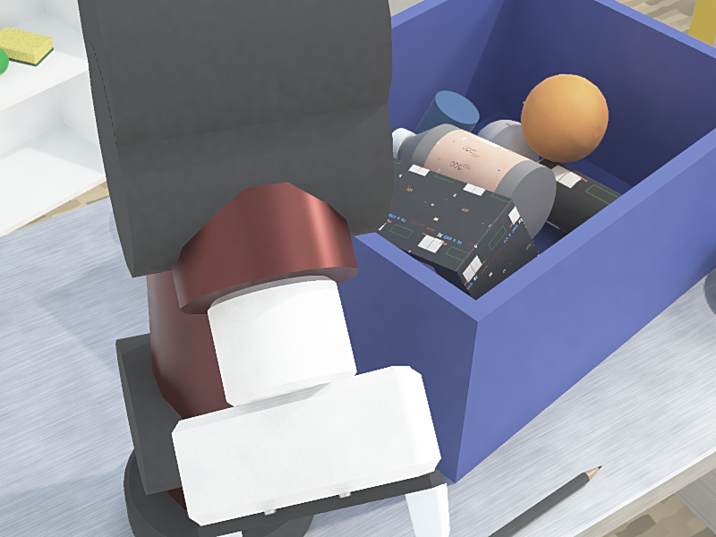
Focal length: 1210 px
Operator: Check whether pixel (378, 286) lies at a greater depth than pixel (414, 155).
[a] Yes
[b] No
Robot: b
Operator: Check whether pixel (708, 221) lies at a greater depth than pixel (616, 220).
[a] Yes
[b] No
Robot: a
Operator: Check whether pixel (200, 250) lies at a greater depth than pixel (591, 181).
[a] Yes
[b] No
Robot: b
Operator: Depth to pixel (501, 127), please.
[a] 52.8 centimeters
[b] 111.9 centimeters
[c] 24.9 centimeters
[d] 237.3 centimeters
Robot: b
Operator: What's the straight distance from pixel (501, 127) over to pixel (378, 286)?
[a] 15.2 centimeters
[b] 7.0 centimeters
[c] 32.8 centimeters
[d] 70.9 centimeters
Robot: c
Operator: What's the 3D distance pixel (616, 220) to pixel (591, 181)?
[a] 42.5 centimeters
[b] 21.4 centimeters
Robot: b
